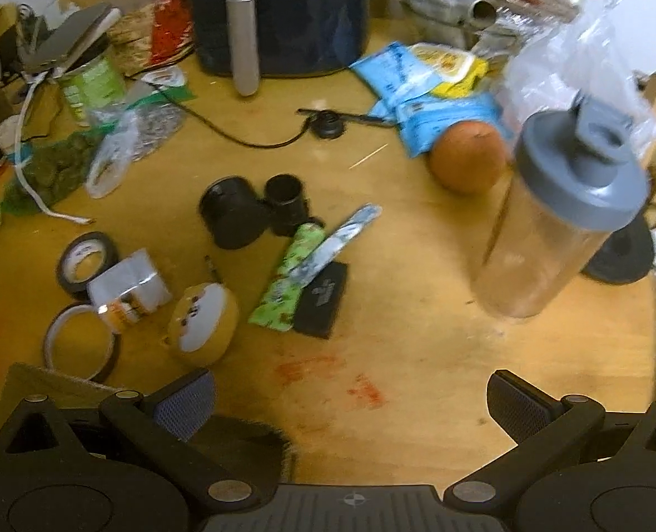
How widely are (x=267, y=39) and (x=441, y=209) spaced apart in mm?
325

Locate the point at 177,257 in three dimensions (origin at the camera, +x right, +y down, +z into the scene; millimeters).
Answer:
(-148, -8, 394)

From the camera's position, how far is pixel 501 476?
0.192 ft

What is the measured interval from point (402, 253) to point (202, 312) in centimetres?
18.9

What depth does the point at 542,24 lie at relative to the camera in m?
0.386

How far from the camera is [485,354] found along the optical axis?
32.8cm

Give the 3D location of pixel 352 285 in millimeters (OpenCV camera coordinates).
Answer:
(21, 17, 370)

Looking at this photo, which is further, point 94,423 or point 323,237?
point 323,237

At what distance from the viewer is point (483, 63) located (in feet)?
1.607

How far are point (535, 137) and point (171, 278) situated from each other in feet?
1.082

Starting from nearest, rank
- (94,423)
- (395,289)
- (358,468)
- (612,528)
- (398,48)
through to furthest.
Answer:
1. (612,528)
2. (94,423)
3. (358,468)
4. (395,289)
5. (398,48)

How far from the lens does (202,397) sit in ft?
0.374

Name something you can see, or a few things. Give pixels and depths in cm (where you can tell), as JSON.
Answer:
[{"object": "black card", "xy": [322, 300], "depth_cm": 34.6}, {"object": "clear shaker bottle", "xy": [558, 214]}, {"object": "green packet", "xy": [288, 277], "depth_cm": 35.3}]

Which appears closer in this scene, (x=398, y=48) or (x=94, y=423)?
(x=94, y=423)

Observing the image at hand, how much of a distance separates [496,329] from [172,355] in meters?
0.281

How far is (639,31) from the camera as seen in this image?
0.581 metres

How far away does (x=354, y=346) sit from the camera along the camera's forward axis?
0.338 metres

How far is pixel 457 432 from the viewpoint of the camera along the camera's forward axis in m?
0.295
